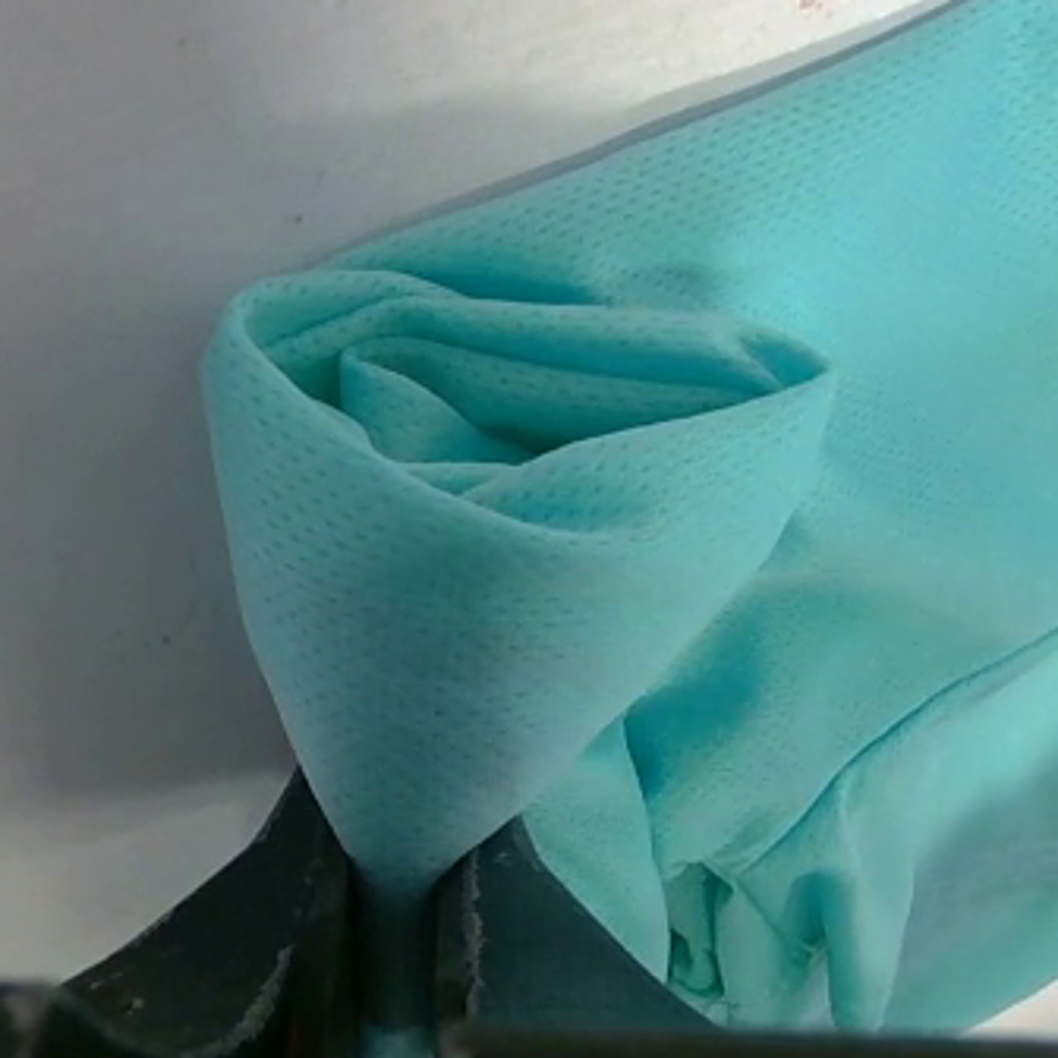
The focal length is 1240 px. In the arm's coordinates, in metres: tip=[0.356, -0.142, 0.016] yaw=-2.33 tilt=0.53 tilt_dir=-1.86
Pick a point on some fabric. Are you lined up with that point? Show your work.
Fabric: at (902, 505)
Spot straight below the gripper: (403, 755)
Offset right in the image ~ 0.071 m
Offset up in the image ~ 0.018 m
Image right, in the arm's axes = (cos(yaw), sin(yaw)) = (cos(-2.33), sin(-2.33)) = (-0.688, -0.725)
Image up, in the arm's axes = (-sin(yaw), cos(yaw)) = (0.725, -0.688)
Move = offset right * image right + offset up * image up = 0.071 * (-0.688, -0.725) + 0.018 * (0.725, -0.688) = (-0.036, -0.064) m
New position = tip + move = (0.356, -0.142) + (-0.036, -0.064) = (0.320, -0.206) m
Distance to move = sqrt((-0.036)**2 + (-0.064)**2) = 0.073 m
Lined up (within 0.02 m)? 0.073 >= 0.02, so no
